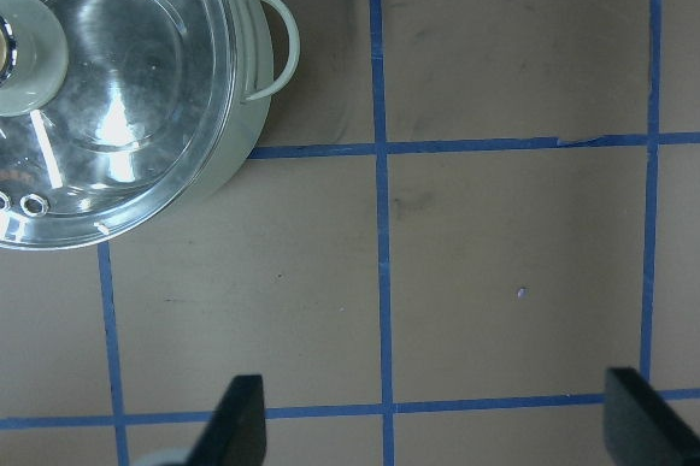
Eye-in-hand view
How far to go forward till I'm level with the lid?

approx. 9.5 inches

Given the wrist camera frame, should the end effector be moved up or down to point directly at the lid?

up

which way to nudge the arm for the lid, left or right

left

